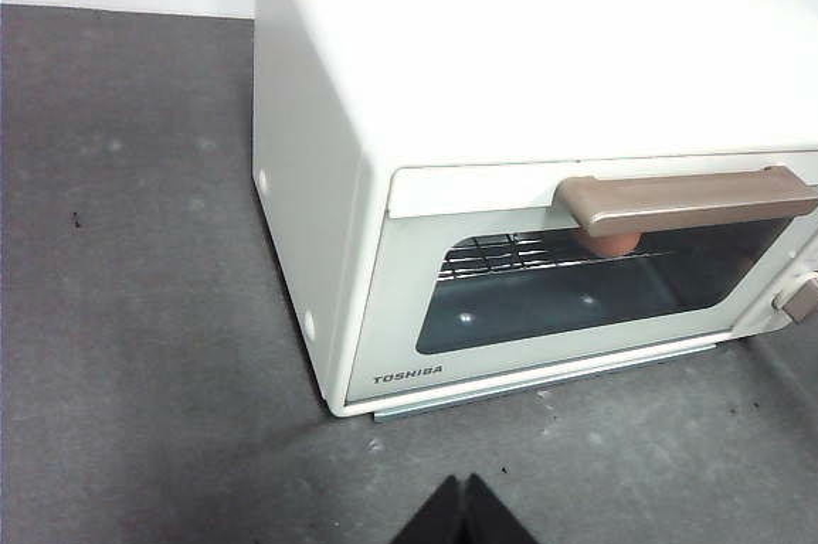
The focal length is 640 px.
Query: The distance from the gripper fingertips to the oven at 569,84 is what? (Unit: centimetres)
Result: around 22.0 centimetres
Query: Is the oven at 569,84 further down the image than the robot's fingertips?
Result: no
